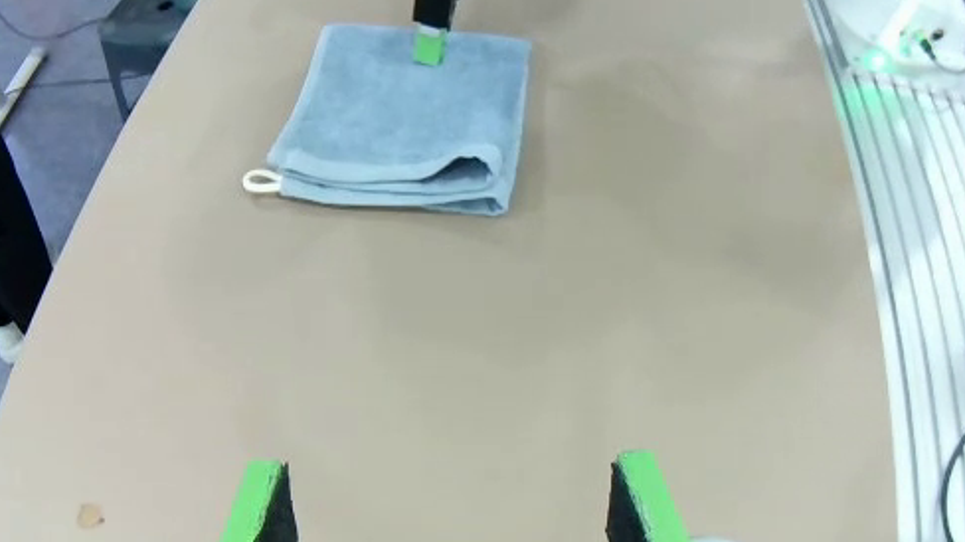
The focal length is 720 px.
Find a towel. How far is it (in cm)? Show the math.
Pixel: (388, 129)
Endpoints: (293, 111), (522, 127)
Apparent span = √((522 - 293)² + (127 - 111)²) = 230 px
Actual span ≈ 18.0 cm
Distance = focal length · actual span / apparent span = 720 · 18.0 / 230 = 56.3 cm
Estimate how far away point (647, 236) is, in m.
0.481
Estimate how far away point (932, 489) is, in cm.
51.3
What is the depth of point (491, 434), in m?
0.413
